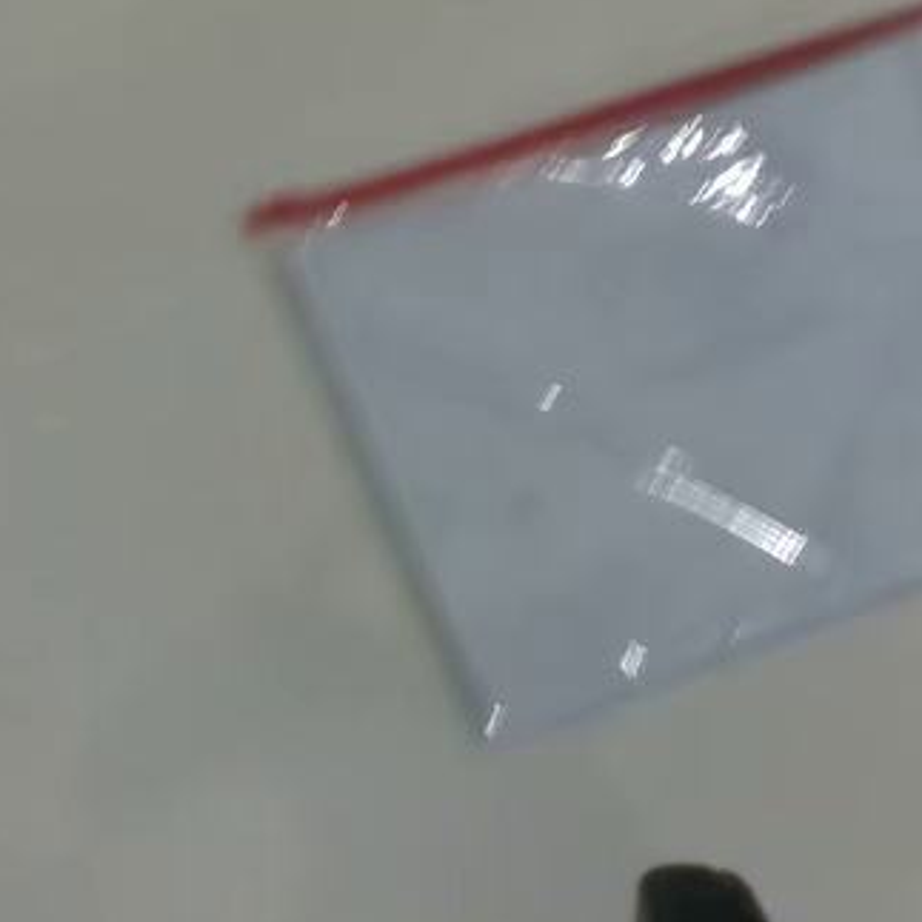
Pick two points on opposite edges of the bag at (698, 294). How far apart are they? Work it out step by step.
Real size ≈ 18.1 cm
Opposite edges: (625, 99), (821, 623)
Apparent size = √((821 − 625)² + (623 − 99)²) = 559 px
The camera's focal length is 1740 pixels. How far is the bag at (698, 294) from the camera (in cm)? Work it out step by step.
Depth = focal length × real size ÷ apparent size = 1740 × 18.1 ÷ 559 = 56.3 cm
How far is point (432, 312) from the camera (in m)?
0.54
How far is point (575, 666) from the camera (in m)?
0.52
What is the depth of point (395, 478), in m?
0.53
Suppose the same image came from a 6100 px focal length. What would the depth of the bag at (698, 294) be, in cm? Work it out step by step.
Depth = focal length × real size ÷ apparent size = 6100 × 18.1 ÷ 559 = 197.5 cm
